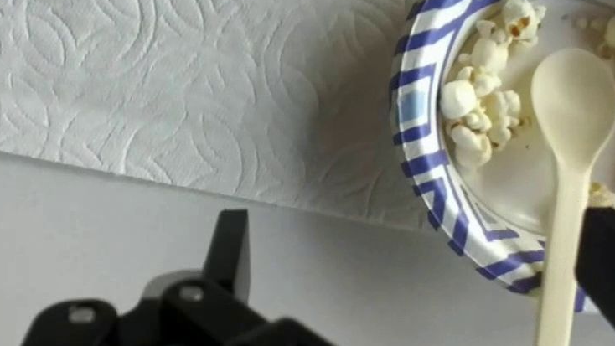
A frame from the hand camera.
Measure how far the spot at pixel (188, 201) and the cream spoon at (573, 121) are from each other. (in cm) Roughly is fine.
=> 15 cm
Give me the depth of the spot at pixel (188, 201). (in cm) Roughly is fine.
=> Roughly 25 cm.
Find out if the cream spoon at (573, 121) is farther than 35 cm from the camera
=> No
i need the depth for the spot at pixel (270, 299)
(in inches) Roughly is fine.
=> Maybe 10 in.
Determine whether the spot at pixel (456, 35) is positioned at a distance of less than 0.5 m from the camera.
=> Yes
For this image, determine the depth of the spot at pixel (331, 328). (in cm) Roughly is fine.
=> I'd estimate 25 cm.
